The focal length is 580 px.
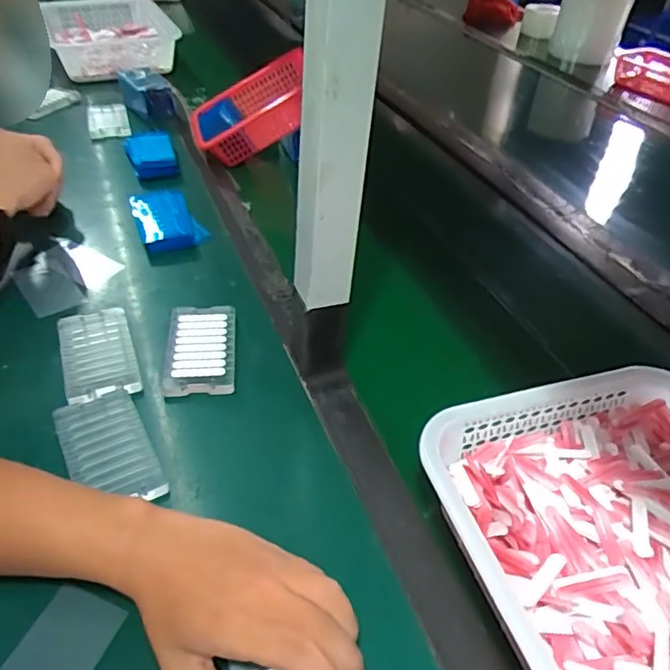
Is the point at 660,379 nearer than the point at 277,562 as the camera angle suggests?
No

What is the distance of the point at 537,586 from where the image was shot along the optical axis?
0.386m

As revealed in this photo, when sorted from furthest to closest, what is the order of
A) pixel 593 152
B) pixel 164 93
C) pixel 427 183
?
pixel 593 152 → pixel 164 93 → pixel 427 183

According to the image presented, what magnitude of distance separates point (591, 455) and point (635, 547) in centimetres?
8.3

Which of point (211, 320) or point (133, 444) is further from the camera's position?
point (211, 320)

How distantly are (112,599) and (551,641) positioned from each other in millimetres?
300

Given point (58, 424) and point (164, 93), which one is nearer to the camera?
point (58, 424)

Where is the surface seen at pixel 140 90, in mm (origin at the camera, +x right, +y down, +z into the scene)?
(-342, -428, 1013)

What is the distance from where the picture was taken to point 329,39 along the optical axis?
15.25 inches

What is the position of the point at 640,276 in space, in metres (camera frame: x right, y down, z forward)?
(0.407, -0.078, 0.781)

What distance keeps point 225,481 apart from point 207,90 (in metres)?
0.945

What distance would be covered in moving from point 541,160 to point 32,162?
1.535m

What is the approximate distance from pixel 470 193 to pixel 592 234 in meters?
0.187

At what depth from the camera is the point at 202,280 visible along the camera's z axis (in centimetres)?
70.7

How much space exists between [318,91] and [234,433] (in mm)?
298

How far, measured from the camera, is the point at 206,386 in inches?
22.10

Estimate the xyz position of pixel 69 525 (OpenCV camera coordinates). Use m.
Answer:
(-0.171, 0.122, 0.371)

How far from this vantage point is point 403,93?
1262mm

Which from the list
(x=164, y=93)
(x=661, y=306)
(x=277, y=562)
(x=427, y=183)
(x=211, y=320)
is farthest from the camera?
(x=164, y=93)

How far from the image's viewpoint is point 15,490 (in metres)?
0.380

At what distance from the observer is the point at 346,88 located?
39.4cm

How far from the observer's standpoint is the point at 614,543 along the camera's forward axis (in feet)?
1.358

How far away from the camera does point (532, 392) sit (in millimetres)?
485
